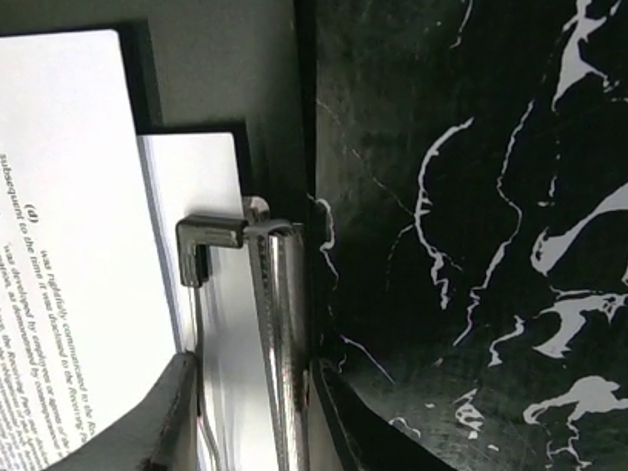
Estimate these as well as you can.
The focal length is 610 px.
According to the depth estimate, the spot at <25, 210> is 6.2 in from the camera.
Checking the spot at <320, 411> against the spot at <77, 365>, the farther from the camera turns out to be the spot at <77, 365>.
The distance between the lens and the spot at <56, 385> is 7.2 in.
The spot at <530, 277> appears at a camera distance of 4.9 in.
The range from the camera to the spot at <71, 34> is 5.3 in.
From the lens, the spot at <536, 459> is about 5.5 in away.
